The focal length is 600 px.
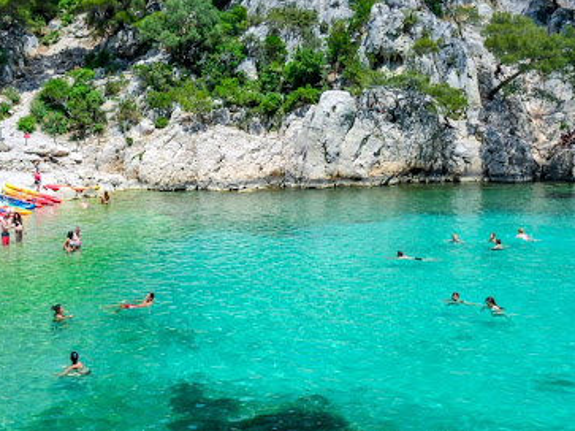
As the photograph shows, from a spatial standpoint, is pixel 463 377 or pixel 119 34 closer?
pixel 463 377

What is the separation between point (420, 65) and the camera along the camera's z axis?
2117 inches

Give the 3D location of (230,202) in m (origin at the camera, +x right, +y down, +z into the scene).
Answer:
(-4.00, -0.93, 41.48)

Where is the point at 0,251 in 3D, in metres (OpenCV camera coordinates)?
(-13.03, 1.62, 26.13)

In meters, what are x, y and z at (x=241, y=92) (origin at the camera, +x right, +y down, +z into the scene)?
(-4.12, -10.80, 52.92)

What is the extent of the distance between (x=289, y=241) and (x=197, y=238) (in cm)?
454

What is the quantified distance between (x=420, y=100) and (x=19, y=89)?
126ft

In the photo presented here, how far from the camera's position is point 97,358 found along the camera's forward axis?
1468 centimetres

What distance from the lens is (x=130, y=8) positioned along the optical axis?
60633 millimetres

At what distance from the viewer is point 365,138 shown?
165ft

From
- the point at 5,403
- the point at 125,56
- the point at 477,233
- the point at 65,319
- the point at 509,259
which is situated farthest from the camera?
the point at 125,56

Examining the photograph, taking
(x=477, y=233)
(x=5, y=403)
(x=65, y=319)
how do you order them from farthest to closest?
1. (x=477, y=233)
2. (x=65, y=319)
3. (x=5, y=403)

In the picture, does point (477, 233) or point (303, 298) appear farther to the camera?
point (477, 233)

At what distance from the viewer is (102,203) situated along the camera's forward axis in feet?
133

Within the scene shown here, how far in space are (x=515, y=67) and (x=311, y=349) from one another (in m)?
50.1

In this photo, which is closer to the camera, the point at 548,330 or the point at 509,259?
the point at 548,330

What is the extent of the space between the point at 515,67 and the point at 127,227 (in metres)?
42.0

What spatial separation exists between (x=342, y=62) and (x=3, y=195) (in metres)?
31.6

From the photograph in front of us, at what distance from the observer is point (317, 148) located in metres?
49.6

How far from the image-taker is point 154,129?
51.7 metres

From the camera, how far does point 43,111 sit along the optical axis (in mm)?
53424

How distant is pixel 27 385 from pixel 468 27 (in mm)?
57773

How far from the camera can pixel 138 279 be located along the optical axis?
2200cm
